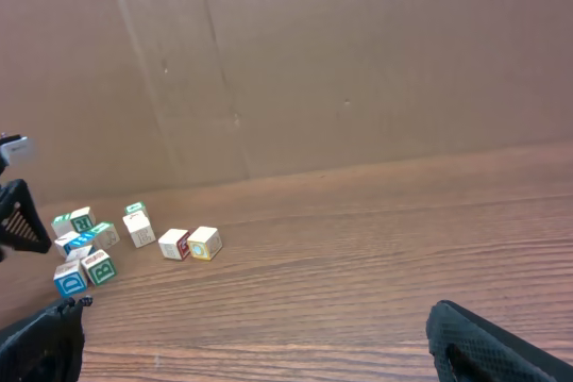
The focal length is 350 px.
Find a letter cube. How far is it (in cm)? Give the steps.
Position in the image: (204, 241)
Edges: (192, 255), (217, 230)
Size in pixels = sqrt((217 - 192)^2 + (255 - 230)^2) = 35 px
Real size ≈ 4.6 cm
Distance = focal length * real size / size in pixels = 350 * 4.6 / 35 = 46.0 cm
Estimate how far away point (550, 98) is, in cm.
51.6
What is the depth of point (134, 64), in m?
0.598
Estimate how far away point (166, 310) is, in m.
0.374
